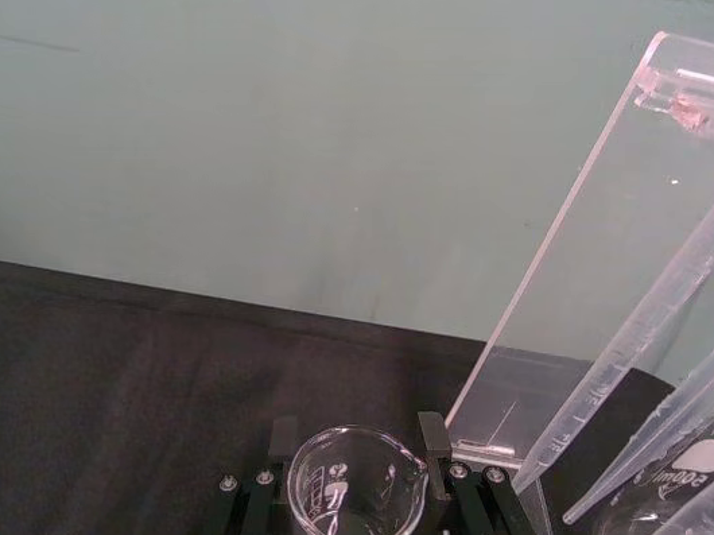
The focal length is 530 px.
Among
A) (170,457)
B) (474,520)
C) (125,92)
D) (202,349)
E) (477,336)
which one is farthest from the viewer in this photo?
(477,336)

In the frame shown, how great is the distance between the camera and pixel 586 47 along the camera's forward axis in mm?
554

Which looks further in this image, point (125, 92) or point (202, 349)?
point (125, 92)

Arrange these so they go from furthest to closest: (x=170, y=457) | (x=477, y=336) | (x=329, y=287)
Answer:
1. (x=477, y=336)
2. (x=329, y=287)
3. (x=170, y=457)

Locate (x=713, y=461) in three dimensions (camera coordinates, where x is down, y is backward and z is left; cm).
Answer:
(8.0, -22.6, -14.7)

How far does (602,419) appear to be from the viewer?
0.921ft

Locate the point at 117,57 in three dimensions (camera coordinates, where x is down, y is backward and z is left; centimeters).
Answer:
(-23.1, -56.3, 26.2)

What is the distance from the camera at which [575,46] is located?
0.55m

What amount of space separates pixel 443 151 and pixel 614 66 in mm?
201

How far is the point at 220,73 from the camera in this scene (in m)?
0.58

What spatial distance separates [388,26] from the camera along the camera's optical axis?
0.54 m

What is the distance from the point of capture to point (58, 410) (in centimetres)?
22.1

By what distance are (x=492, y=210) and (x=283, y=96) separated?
306mm

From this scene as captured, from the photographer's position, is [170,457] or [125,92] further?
[125,92]

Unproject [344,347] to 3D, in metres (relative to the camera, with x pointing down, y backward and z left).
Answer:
(0.042, -0.281, 0.007)

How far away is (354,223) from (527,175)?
22.8 cm

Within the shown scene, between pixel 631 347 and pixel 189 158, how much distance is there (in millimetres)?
596

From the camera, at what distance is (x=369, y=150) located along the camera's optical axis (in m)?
0.64

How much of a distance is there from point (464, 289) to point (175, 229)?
42.7cm

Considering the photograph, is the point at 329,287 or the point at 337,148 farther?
the point at 329,287

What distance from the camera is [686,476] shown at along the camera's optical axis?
9.14 inches

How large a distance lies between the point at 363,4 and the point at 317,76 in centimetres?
9.0

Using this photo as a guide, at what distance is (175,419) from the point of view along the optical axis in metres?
0.23
